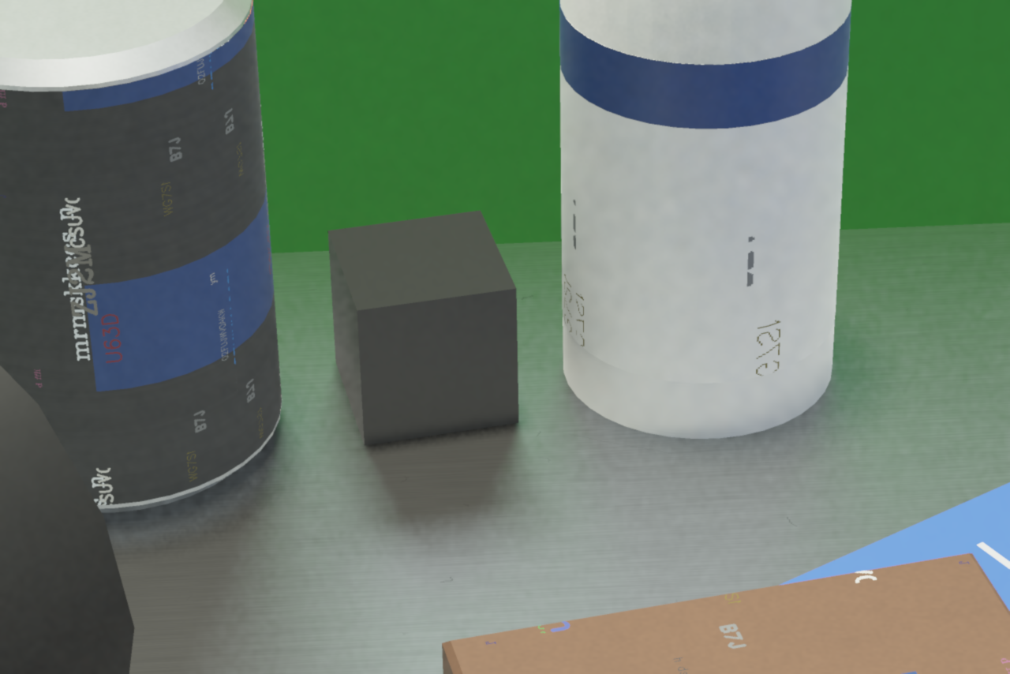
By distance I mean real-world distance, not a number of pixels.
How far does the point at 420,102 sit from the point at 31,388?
420mm

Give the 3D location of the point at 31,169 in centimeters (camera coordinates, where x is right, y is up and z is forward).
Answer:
(-9.5, 3.4, 56.9)

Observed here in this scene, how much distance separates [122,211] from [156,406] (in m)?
0.048

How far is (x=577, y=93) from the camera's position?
24.04 inches

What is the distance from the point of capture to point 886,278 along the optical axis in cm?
69.6

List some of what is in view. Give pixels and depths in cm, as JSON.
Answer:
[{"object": "block", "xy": [424, 327], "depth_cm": 62.6}]

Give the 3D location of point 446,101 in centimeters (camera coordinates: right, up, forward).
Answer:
(-2.1, 8.3, 100.3)

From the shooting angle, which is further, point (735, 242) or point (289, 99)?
point (289, 99)

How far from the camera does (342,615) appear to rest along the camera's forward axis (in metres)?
0.587

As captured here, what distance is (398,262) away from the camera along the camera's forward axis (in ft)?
2.088

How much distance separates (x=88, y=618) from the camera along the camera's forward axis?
40.7 centimetres

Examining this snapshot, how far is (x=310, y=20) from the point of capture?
3.225 feet

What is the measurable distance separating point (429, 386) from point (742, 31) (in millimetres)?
110

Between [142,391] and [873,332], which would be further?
[873,332]

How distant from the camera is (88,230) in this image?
22.68 inches

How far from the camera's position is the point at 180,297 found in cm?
59.2

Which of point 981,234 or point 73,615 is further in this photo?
point 981,234

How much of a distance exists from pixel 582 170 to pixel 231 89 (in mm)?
83
